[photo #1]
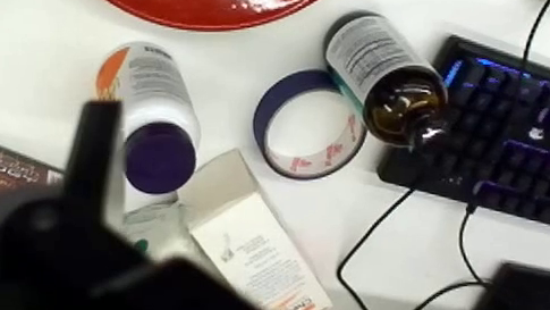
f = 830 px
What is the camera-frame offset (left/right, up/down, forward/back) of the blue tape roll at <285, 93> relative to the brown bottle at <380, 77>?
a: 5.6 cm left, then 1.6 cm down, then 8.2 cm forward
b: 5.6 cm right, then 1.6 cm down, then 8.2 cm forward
a

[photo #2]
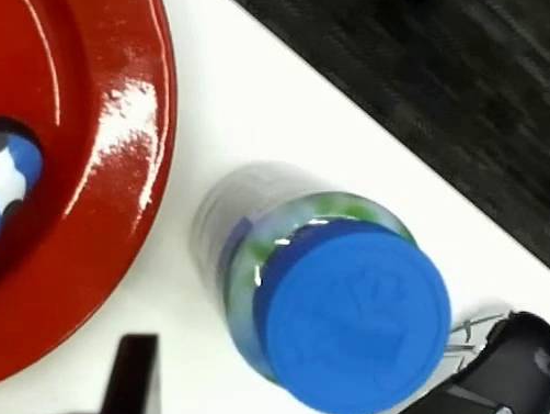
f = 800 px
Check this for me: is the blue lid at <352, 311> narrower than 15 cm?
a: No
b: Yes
b

